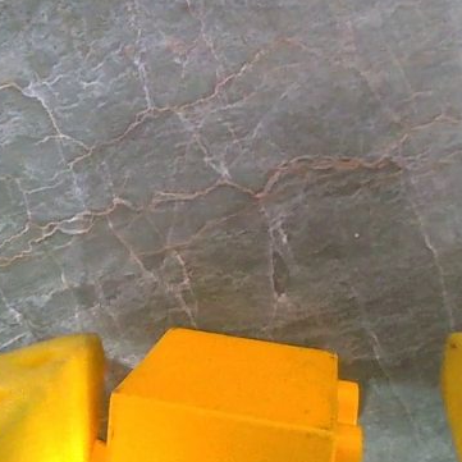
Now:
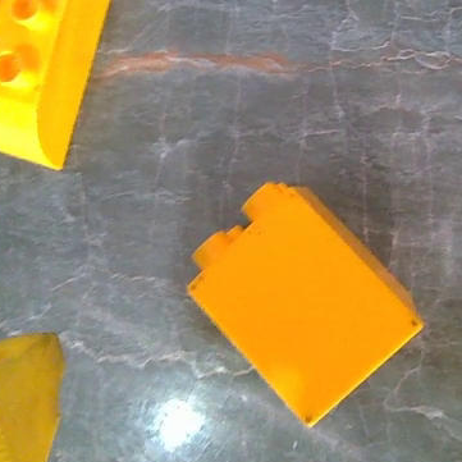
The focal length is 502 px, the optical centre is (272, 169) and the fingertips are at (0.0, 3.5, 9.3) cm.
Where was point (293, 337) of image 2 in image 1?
out of view
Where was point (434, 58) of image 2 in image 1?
[77, 222]
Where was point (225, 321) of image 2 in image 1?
out of view
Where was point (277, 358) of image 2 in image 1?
out of view
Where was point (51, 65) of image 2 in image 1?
out of view
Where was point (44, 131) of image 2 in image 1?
out of view
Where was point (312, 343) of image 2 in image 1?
out of view
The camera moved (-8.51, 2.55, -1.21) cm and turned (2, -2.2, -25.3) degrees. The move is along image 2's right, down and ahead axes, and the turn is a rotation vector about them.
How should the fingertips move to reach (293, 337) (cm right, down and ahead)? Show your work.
Match in image 1: out of view, so can't triangulate
Depth by eye ≈ 10.2 cm
Right of the camera = (x - centre x) × depth / focal length = (293 - 272) × 10.2 / 502 = 0.4 cm
Down from the camera = (y - centre y) × depth / focal length = (337 - 169) × 10.2 / 502 = 3.4 cm
Offset = (right, down, depth) - fingertips = (0.4, 3.4, 10.2) - (0.0, 3.5, 9.3) = (0.4, -0.1, 0.9) cm
Would closing now pinch that exact spot? maybe
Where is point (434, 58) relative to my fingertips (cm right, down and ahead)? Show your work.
Match in image 1: (77, 222)
Lens distortion: small
Without the rotation = (77, 222) rotated by (-2, 2.2, 25.3) degrees = (90, 155)
Parallax in x = 90 - 434 = -344 px
Pixels from centre = 90 - 272 = -182 px
Depth = (focal length × move right - pixels from centre × move ahead) / parallax = (502 × (-8.51) - (-182) × (-1.21)) / (-344) = (-4272.02 - 220.22) / (-344) = -4492.24 / (-344) = 13.1 cm
Right of the camera = (x - centre x) × depth / focal length = (434 - 272) × 13.1 / 502 = 4.2 cm
Down from the camera = (y - centre y) × depth / focal length = (58 - 169) × 13.1 / 502 = -2.9 cm
Offset = (right, down, depth) - fingertips = (4.2, -2.9, 13.1) - (0.0, 3.5, 9.3) = (4.2, -6.4, 3.8) cm
Would closing now pinch that exact spot? no
